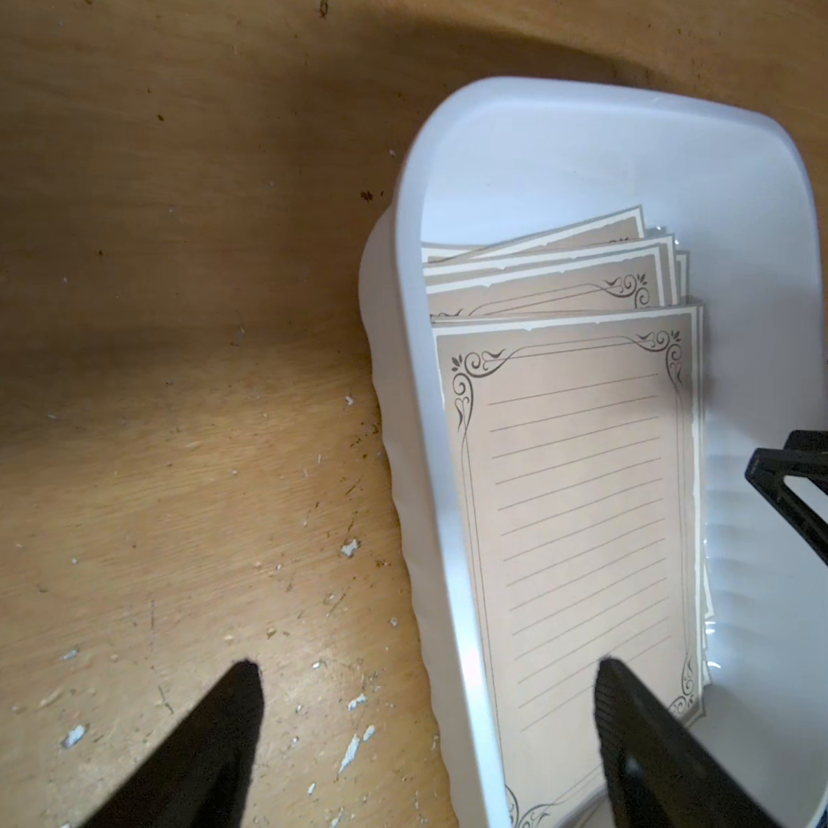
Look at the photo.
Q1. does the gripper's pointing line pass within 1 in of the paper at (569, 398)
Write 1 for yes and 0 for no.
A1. 0

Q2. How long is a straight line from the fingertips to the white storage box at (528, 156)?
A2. Approx. 6 in.

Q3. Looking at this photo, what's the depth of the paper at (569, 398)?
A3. Approx. 9 in.

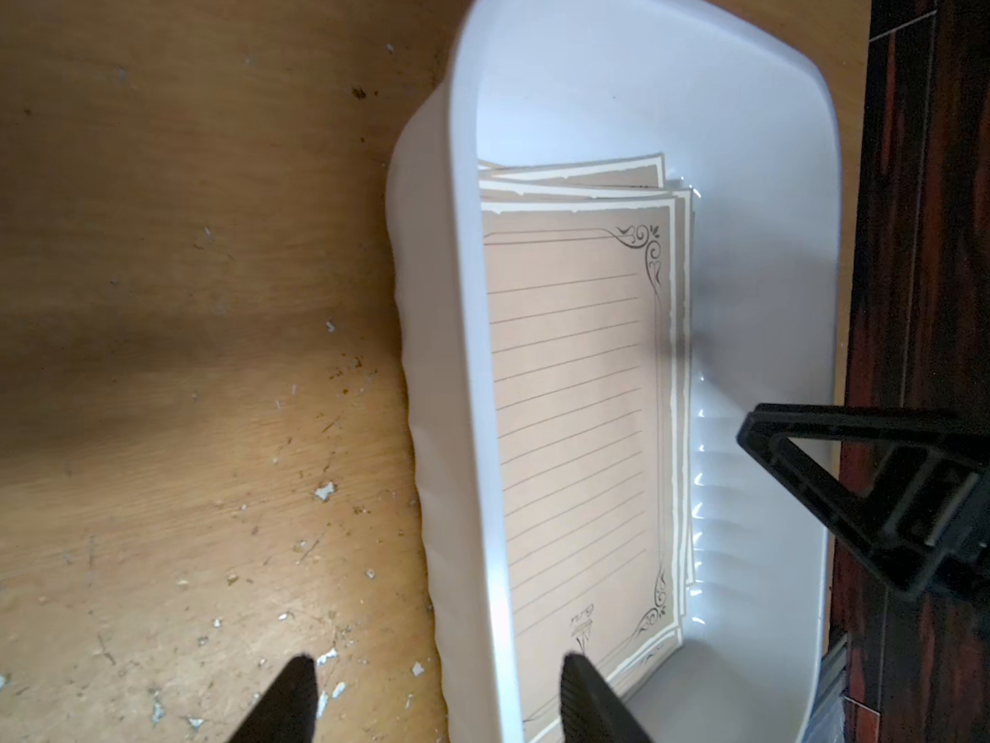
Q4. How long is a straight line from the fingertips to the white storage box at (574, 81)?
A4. Approx. 7 in.

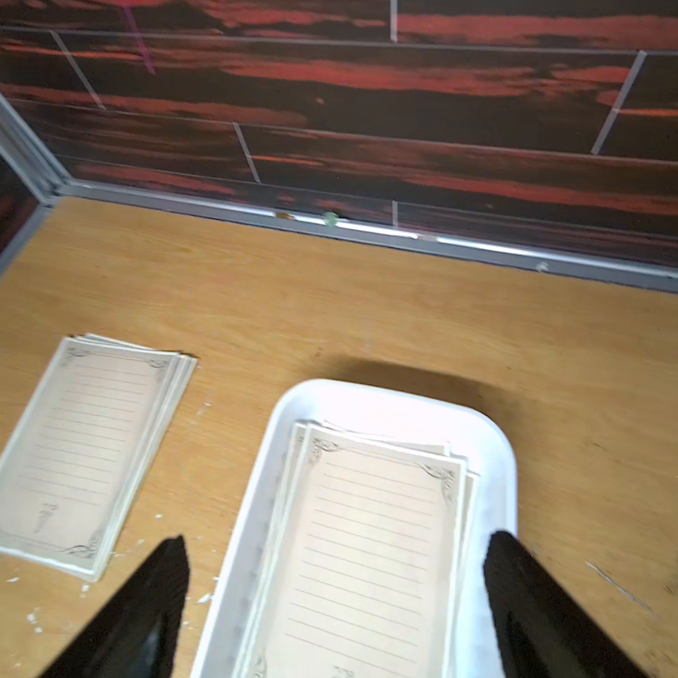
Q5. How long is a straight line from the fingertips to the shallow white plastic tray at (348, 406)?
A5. Approx. 15 in.

